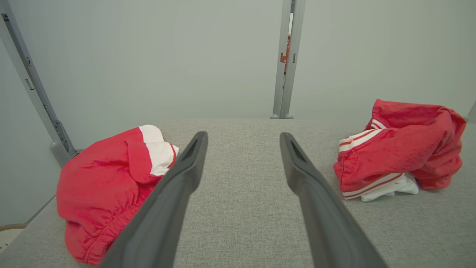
Please compute the straight-line distance between pixel <297, 173> and the garment at <402, 144>. 9.1 inches
depth of pixel <422, 231> 8.1 inches
Work out how far pixel <38, 219> is from the camera's viewpoint. 9.3 inches
What is the depth value of the garment at <402, 144>? 8.7 inches
Which is the closer of the two, pixel <55, 63> or pixel <424, 218>? Pixel <424, 218>
quick q: pixel <438, 65> farther from cam than pixel <317, 240>? Write 1 for yes and 0 for no. 1
Camera distance of pixel <297, 173>? 3.1 inches
Straight-line distance, pixel <55, 63> to pixel <438, 65>? 62.2 inches
